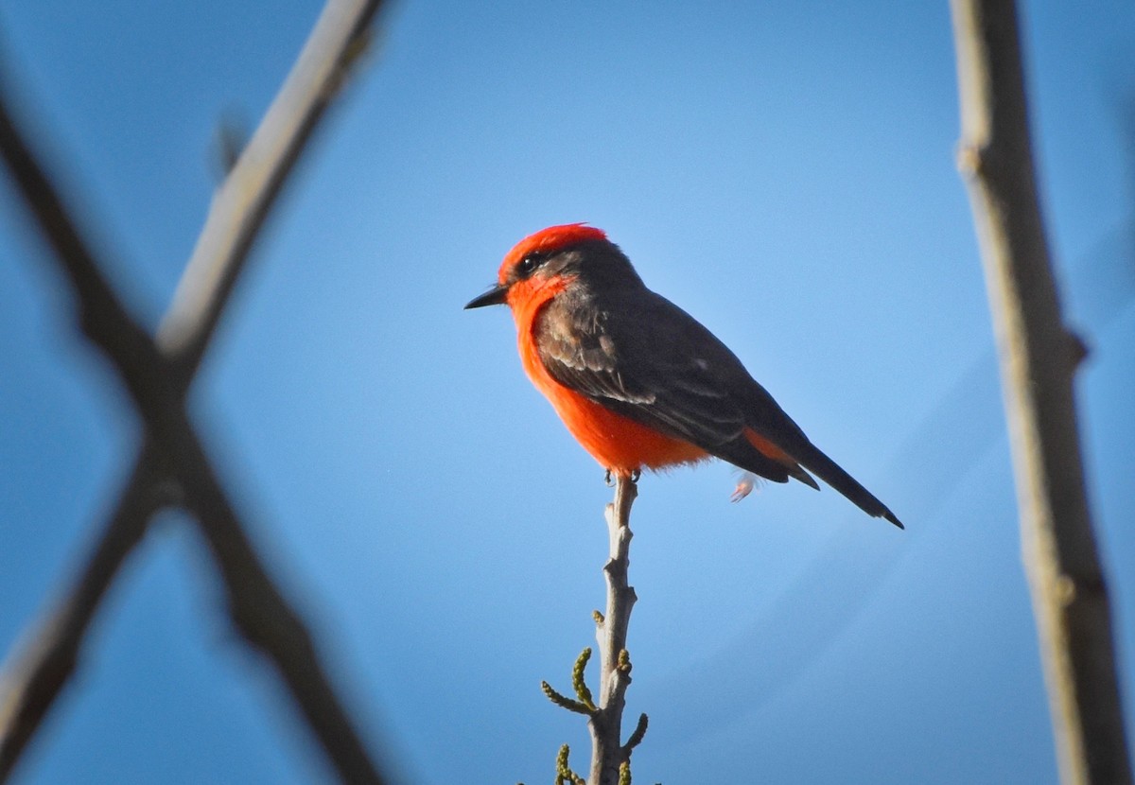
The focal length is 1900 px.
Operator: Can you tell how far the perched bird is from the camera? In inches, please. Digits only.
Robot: 19.7
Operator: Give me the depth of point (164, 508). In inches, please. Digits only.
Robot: 8.6
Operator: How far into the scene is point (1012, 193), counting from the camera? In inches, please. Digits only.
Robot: 9.0
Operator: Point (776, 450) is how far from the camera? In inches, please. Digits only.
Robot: 19.3
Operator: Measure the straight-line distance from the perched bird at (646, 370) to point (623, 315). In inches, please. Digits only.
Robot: 1.1
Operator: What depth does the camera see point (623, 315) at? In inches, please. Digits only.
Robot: 20.6
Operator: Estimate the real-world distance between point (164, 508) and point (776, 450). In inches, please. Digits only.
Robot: 11.4
